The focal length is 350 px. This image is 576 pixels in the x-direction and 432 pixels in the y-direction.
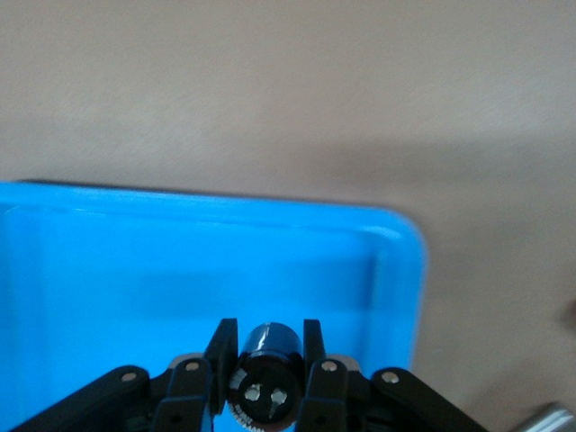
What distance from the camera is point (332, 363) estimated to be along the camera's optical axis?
0.390ft

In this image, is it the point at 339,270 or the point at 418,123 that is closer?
the point at 418,123

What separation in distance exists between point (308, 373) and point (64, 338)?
253mm

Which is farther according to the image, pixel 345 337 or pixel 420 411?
pixel 345 337

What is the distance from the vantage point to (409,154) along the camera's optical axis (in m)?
0.25

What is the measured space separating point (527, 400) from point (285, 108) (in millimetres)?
300

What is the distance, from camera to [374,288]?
260 mm

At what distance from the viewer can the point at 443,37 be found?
0.23 meters

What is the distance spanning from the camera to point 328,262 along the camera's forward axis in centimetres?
26.2

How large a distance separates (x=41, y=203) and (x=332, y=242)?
0.21 m

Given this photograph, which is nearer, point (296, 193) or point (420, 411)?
point (420, 411)

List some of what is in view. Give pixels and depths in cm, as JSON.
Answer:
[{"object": "capacitor", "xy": [267, 373], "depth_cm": 12.8}]

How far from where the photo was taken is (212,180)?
0.26 metres

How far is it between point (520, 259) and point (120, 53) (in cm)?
32.6

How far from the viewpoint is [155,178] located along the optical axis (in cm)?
25.7

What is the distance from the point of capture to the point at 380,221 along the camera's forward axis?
0.23 metres

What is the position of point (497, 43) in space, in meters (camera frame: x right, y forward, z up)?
(0.138, 0.230, 0.118)

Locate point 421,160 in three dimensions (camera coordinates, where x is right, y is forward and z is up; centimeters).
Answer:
(9.3, 24.7, 4.2)
